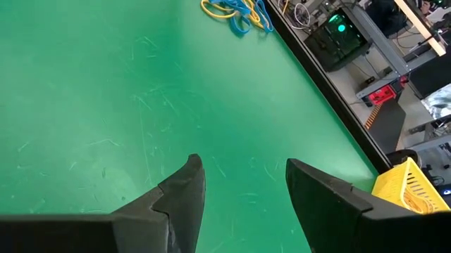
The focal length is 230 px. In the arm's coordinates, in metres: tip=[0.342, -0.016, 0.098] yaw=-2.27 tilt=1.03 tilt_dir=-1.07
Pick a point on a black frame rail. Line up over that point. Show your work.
Black frame rail: pixel (307, 60)
Where the gripper would land: (176, 208)
Error right in the picture ~ 0.205 m
Error up in the picture ~ 0.277 m
Picture right, in the arm's axes = (cos(yaw), sin(yaw)) = (cos(-2.27), sin(-2.27)) = (-0.644, -0.765)
Picture up, in the arm's axes = (-sin(yaw), cos(yaw)) = (0.765, -0.644)
Move = error right * picture right + error up * picture up = 0.205 * (-0.644, -0.765) + 0.277 * (0.765, -0.644) = (0.080, -0.335) m
New position = tip + move = (0.342, -0.016) + (0.080, -0.335) = (0.422, -0.351) m
Distance to move = sqrt(0.080**2 + (-0.335)**2) = 0.344 m
Lined up already (within 0.02 m)? 0.344 >= 0.02, so no
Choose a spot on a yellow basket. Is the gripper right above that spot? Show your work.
Yellow basket: pixel (403, 187)
Where the gripper would land: (176, 208)
Error right in the picture ~ 0.274 m
Error up in the picture ~ 0.046 m
Picture right, in the arm's axes = (cos(yaw), sin(yaw)) = (cos(-2.27), sin(-2.27)) = (-0.644, -0.765)
Picture up, in the arm's axes = (-sin(yaw), cos(yaw)) = (0.765, -0.644)
Move = error right * picture right + error up * picture up = 0.274 * (-0.644, -0.765) + 0.046 * (0.765, -0.644) = (-0.141, -0.239) m
New position = tip + move = (0.342, -0.016) + (-0.141, -0.239) = (0.201, -0.255) m
Distance to move = sqrt((-0.141)**2 + (-0.239)**2) = 0.277 m
Lined up (within 0.02 m)? 0.277 >= 0.02, so no
